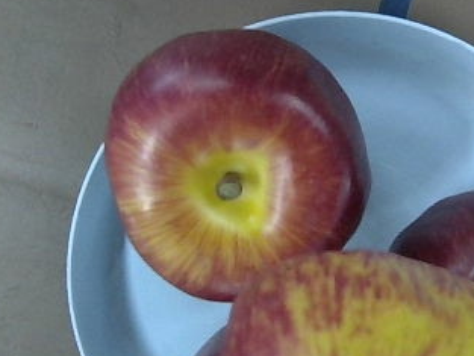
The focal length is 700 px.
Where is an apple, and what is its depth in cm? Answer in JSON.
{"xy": [235, 143], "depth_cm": 18.1}
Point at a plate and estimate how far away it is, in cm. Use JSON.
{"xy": [455, 124], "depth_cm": 24.3}
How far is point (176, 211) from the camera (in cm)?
18.3
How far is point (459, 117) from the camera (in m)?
0.242
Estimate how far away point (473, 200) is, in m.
0.209
